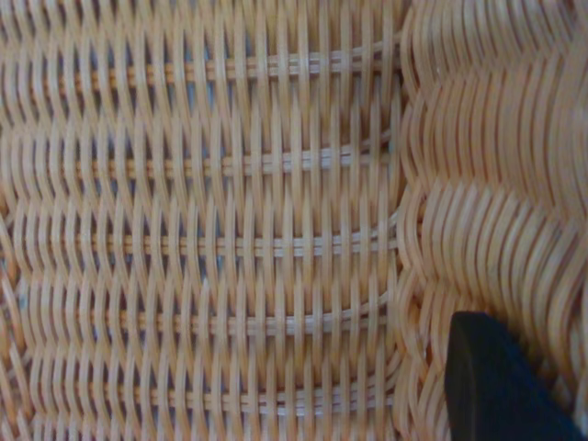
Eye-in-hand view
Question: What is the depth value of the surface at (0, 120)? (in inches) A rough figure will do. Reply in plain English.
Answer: Along the camera's viewing axis, the surface at (0, 120) is 7 in out.

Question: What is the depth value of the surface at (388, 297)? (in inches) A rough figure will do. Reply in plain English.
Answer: Along the camera's viewing axis, the surface at (388, 297) is 7 in out.

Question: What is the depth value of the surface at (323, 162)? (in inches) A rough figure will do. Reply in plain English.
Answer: Along the camera's viewing axis, the surface at (323, 162) is 6 in out.

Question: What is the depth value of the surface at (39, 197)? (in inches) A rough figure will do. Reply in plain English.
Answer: Along the camera's viewing axis, the surface at (39, 197) is 7 in out.

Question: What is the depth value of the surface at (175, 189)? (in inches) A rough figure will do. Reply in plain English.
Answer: Along the camera's viewing axis, the surface at (175, 189) is 7 in out.

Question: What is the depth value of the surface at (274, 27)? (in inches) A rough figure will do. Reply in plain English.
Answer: Along the camera's viewing axis, the surface at (274, 27) is 6 in out.

